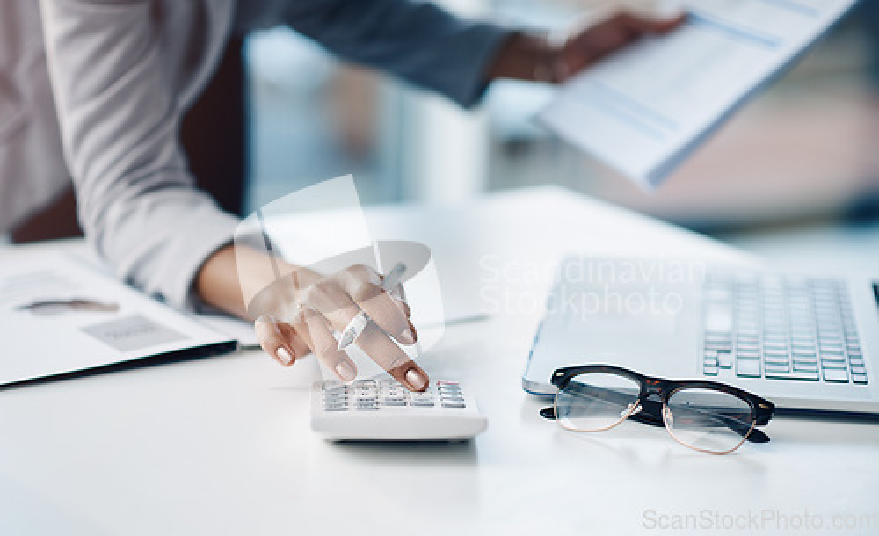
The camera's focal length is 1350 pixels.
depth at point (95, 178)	42.5 inches
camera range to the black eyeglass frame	32.3 inches
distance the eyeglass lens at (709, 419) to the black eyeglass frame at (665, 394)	1.3 inches
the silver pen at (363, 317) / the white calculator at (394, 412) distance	3.3 inches
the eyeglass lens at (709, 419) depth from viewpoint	32.6 inches
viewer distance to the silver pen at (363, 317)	33.8 inches
